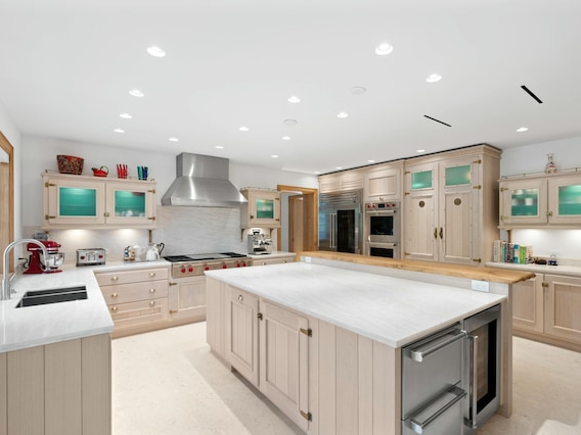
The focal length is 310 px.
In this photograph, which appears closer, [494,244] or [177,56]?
[177,56]

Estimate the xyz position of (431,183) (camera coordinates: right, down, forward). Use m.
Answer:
(2.13, -0.52, 4.50)

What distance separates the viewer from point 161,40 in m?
1.77

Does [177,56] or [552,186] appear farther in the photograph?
[552,186]

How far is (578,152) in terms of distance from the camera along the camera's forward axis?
3.61 metres

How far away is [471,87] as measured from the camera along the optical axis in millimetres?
2270

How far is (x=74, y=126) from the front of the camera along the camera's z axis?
3.43m

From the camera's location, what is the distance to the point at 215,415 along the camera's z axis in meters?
2.27

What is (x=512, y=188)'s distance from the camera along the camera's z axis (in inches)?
151

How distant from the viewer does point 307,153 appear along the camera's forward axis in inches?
181

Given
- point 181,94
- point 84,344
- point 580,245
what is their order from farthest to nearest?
point 580,245 > point 181,94 > point 84,344

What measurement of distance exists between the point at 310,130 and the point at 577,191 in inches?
125

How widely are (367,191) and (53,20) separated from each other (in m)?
4.61

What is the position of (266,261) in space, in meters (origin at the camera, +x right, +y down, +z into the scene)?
(-0.38, 0.72, 5.00)

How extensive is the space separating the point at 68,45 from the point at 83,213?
2592 millimetres

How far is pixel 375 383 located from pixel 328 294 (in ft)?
2.50

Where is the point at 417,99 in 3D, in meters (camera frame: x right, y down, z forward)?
(1.08, -0.99, 2.52)

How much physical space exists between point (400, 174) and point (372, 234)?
1123 mm

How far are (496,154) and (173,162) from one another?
4.74m

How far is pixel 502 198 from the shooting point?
3.93 metres

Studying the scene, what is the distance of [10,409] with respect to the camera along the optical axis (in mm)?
1481

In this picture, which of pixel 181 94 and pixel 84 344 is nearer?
pixel 84 344

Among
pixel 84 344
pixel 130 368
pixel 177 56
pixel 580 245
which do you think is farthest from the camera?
pixel 580 245
